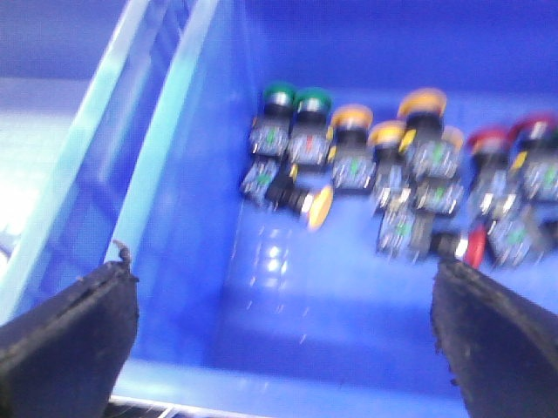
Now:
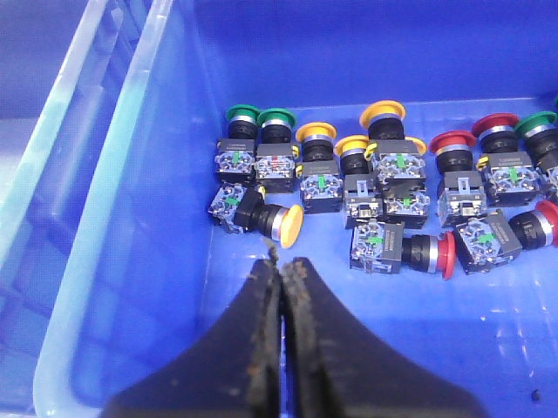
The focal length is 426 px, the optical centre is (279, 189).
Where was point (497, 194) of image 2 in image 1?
[532, 191]
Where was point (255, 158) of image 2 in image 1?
[290, 138]
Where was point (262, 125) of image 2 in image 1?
[299, 107]
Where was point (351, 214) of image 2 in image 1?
[382, 201]
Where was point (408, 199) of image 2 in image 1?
[441, 190]
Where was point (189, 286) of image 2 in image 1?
[219, 257]
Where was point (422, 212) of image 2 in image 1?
[454, 204]
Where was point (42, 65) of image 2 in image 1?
[88, 31]
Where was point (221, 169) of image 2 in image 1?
[255, 147]
